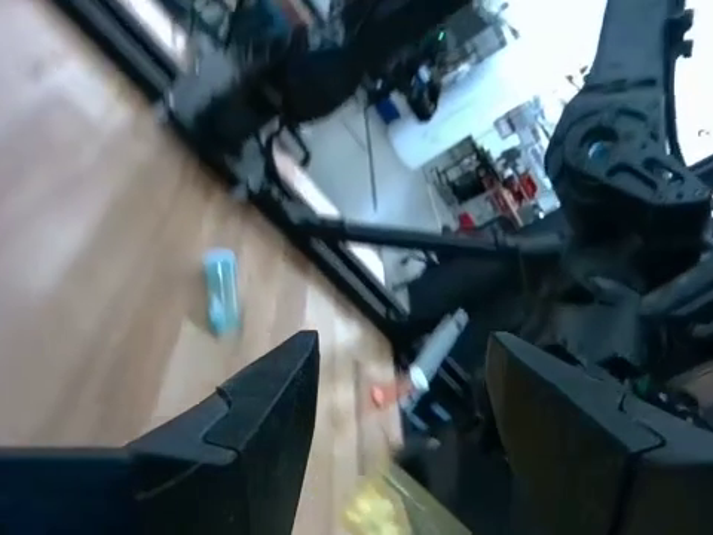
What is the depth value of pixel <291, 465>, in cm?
Depth: 7.9 cm.
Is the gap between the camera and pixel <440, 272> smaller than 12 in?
No.
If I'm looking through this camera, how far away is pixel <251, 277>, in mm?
462 mm or so.
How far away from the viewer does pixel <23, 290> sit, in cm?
Somewhere near 26.6 cm.
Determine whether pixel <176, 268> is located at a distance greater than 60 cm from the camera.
No.
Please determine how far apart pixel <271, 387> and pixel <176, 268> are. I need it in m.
0.330 m
